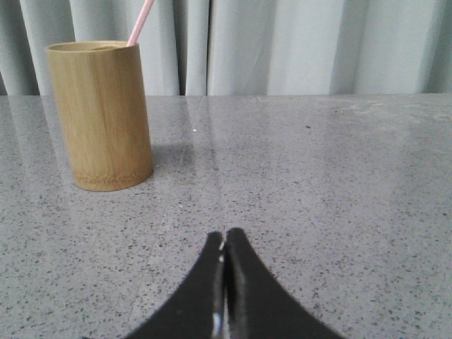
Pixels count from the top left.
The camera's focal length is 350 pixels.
What is the lateral distance, with direction, from the gripper tips to the chopstick (meters)?
=> Left by 0.079 m.
Before approaching the holder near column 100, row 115, how far must I move horizontally and vertically to be lined up (meters)?
=> Left by 0.110 m / up by 0.002 m.
Distance the end effector must still advance to come level with the chopstick (meters)?
=> 0.237 m.
